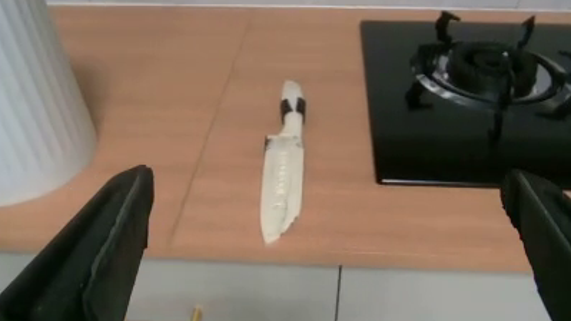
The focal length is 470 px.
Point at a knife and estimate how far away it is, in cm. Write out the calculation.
Location: (285, 152)
Edge pixels: (263, 160), (302, 163)
Apparent size = √((302 − 263)² + (163 − 160)²) = 39 px
Actual size ≈ 4.0 cm
Distance from the camera = focal length × actual size ÷ apparent size = 470 × 4.0 ÷ 39 = 48.2 cm
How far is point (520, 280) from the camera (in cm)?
40.7
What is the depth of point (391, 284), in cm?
42.7
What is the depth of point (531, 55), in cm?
62.6
